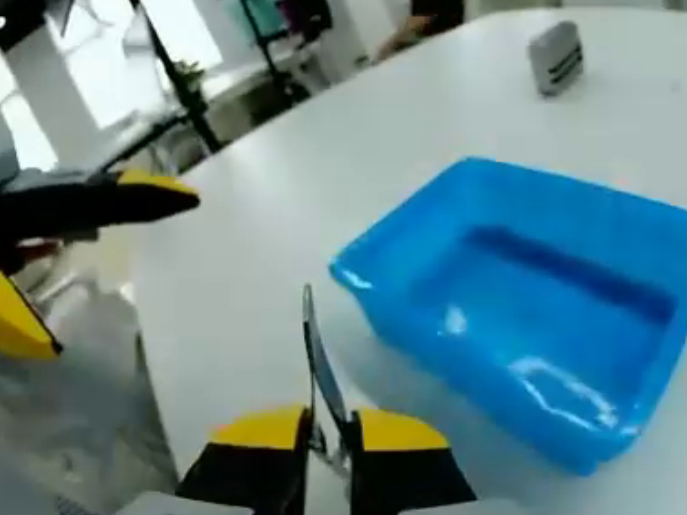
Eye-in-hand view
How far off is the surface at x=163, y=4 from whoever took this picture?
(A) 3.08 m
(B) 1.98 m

(A)

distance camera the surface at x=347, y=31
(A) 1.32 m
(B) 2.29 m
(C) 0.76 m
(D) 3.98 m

(D)

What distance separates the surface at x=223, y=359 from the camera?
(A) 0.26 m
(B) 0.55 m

(A)

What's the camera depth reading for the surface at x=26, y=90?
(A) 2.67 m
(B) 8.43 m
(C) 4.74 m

(A)

